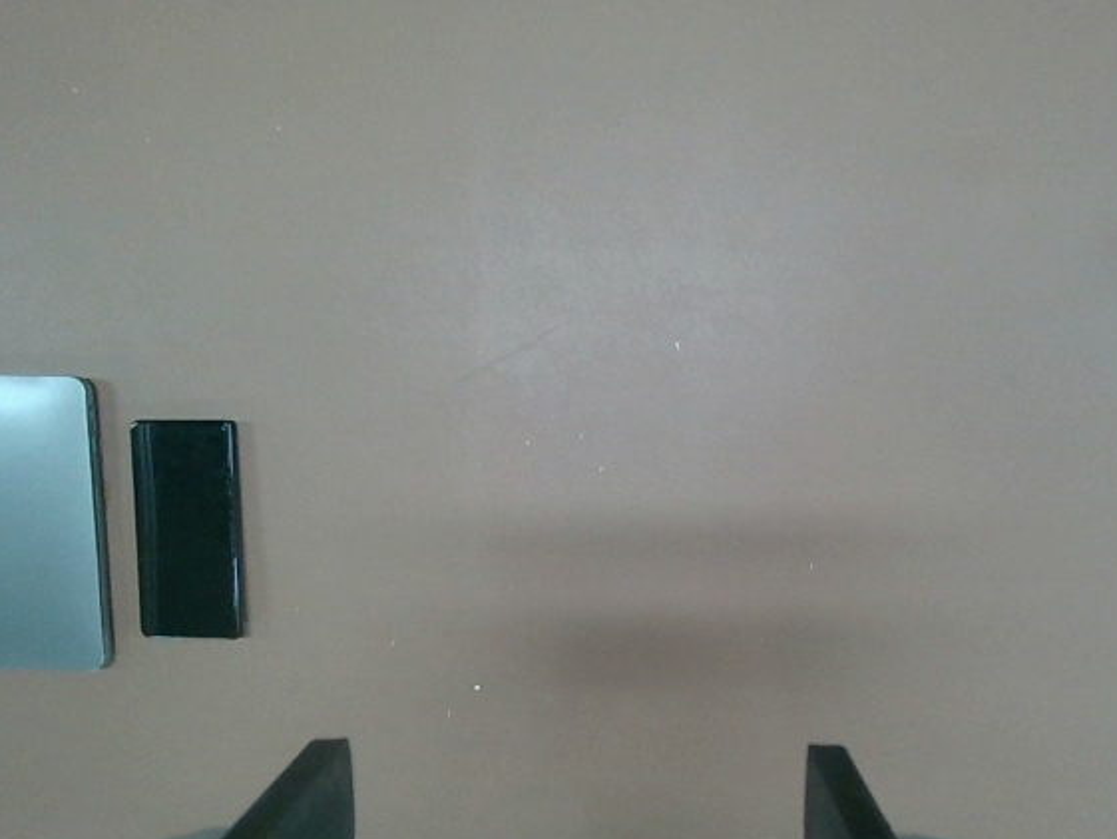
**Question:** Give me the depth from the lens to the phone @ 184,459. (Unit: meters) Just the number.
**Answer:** 0.538

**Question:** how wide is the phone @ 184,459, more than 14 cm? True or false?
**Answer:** False

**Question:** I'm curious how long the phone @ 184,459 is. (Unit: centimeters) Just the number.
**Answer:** 15.5

